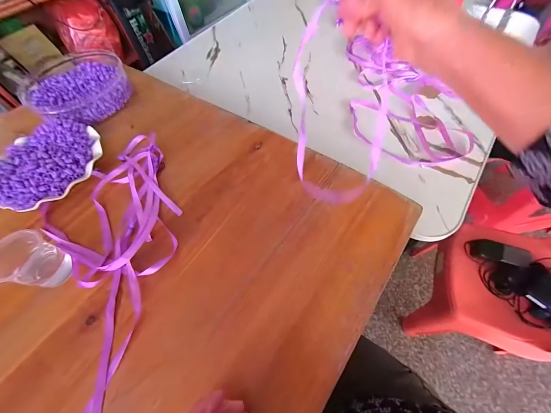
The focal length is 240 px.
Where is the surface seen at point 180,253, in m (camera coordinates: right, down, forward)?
(-0.131, 0.065, 0.335)

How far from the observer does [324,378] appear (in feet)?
0.863

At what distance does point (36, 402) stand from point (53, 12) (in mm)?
1420

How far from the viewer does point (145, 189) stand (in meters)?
0.389

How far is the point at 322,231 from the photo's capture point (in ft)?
1.111

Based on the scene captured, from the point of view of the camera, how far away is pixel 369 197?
1.177ft

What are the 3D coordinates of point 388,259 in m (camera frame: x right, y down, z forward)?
(0.151, 0.071, 0.323)

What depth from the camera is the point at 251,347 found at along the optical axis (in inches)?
10.86

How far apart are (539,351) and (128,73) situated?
1.165m

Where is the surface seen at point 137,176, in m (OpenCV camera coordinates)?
(-0.228, -0.050, 0.400)

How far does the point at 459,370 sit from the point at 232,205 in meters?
1.029

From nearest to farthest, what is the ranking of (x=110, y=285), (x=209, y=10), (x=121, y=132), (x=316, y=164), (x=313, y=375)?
(x=313, y=375), (x=110, y=285), (x=316, y=164), (x=121, y=132), (x=209, y=10)

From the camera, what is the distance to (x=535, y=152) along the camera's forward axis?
7.68 inches

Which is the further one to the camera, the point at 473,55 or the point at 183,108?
the point at 183,108

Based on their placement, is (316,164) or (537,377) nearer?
(316,164)

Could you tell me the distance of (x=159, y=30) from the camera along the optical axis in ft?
4.973

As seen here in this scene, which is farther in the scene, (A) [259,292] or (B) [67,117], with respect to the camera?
(B) [67,117]

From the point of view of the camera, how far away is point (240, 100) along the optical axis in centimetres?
56.8

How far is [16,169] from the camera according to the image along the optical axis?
411 mm

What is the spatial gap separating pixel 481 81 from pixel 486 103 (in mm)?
20

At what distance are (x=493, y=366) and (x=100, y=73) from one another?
1457 millimetres

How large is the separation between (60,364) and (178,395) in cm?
14.4

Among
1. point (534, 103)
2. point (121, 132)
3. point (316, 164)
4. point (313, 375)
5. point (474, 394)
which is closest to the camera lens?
point (534, 103)
